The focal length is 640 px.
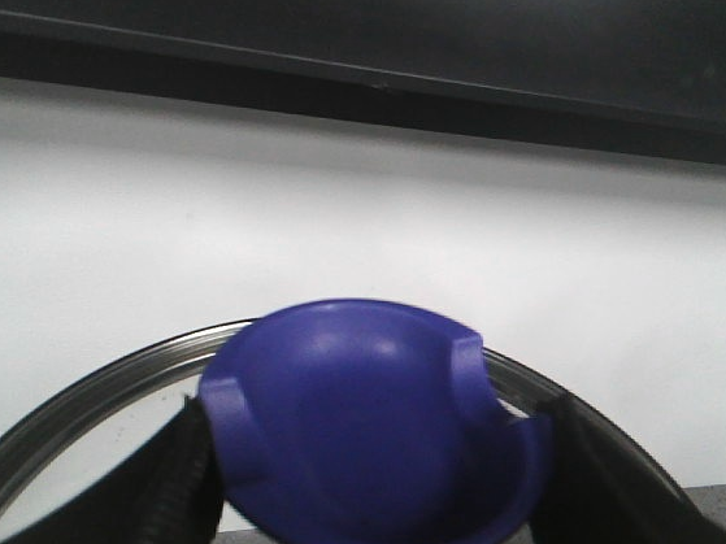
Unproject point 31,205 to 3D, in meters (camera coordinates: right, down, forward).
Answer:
(-0.149, -0.030, 0.295)

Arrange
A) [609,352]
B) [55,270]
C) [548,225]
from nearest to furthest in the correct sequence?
[55,270] → [548,225] → [609,352]

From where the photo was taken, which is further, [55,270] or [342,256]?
[342,256]

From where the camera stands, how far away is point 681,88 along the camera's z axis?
0.285 meters

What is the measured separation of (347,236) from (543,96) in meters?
0.129

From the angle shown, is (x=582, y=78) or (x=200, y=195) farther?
(x=200, y=195)

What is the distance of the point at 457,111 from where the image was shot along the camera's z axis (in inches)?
10.14

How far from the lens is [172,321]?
13.37 inches

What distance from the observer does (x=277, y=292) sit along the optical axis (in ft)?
1.142

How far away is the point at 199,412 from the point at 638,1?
272 millimetres

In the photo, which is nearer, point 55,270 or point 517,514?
point 517,514

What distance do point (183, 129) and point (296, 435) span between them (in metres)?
0.218

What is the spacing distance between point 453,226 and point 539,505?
0.262 metres

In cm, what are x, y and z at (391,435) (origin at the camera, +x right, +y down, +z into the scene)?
(0.5, 3.0, 11.8)

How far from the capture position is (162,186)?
1.005 feet

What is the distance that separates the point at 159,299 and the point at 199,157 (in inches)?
3.07

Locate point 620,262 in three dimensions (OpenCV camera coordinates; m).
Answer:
(0.164, -0.006, 0.404)

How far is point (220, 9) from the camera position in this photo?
216mm

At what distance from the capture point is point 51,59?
0.211m

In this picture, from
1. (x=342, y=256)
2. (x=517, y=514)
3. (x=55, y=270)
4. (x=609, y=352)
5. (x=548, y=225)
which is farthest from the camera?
(x=609, y=352)

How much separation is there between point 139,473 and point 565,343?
37.8 centimetres

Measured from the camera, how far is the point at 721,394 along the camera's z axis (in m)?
0.495

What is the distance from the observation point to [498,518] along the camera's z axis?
0.095m
